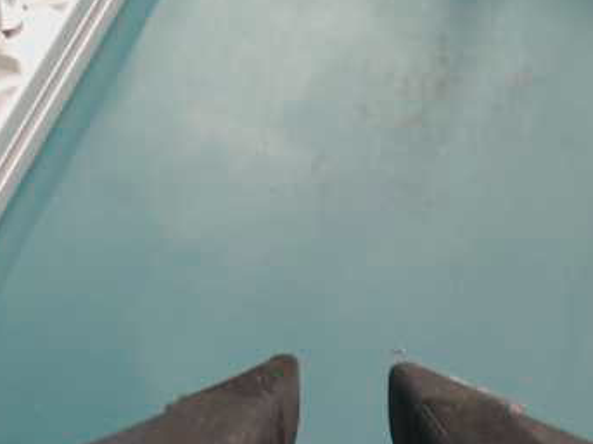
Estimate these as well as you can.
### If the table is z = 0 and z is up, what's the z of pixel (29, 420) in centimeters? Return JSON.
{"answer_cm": 0.0}

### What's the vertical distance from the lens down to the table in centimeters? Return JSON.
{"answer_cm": 25.1}

